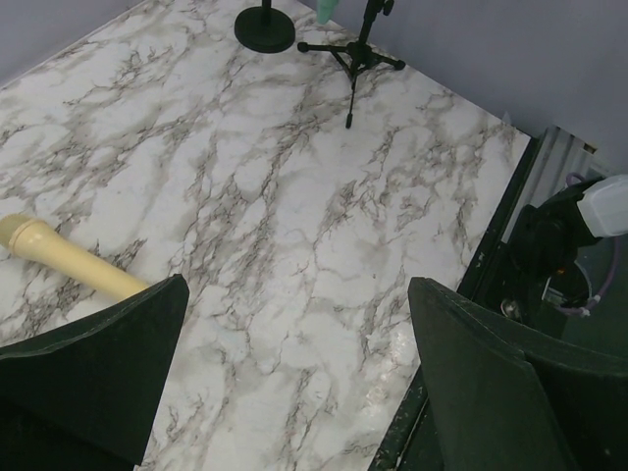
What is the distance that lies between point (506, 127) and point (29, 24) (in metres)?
0.783

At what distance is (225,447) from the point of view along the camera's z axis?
1.332ft

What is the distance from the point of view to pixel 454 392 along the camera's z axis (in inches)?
4.09

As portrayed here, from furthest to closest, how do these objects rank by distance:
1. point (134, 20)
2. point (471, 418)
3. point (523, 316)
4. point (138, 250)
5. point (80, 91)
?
point (134, 20) → point (80, 91) → point (523, 316) → point (138, 250) → point (471, 418)

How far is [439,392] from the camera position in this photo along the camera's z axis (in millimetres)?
117

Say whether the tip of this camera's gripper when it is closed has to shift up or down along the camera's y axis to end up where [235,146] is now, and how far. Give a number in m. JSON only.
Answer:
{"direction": "up", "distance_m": 0.159}

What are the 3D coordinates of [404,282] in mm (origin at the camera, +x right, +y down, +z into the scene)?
(121, 57, 526)

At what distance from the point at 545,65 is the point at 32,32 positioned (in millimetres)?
805

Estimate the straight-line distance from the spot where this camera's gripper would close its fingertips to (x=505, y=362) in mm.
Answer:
85

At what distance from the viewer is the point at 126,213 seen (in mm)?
502

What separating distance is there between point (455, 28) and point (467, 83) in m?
0.104

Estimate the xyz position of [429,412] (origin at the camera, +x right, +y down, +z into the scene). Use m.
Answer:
(0.135, 0.207, 0.458)

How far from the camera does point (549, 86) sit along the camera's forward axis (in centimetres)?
65.7

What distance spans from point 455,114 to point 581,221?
1.073 feet

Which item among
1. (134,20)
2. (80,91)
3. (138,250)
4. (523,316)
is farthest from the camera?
(134,20)

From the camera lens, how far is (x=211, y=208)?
525 mm

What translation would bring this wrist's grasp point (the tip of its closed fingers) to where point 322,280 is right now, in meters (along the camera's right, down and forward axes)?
(0.014, 0.034, 0.358)

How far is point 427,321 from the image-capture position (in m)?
0.127

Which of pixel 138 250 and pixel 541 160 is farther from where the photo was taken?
pixel 541 160

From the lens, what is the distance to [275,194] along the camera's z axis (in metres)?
0.551

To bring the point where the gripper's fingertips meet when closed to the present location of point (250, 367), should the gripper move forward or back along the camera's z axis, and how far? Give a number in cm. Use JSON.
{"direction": "forward", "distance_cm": 29.6}

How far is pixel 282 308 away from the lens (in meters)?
0.482

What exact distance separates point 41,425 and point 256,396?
39.1 cm

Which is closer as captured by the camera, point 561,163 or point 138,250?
point 138,250

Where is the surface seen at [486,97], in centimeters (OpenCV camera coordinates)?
(32.4, -27.3, 72.9)

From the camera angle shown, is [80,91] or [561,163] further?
[561,163]

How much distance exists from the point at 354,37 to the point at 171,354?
74.8 cm
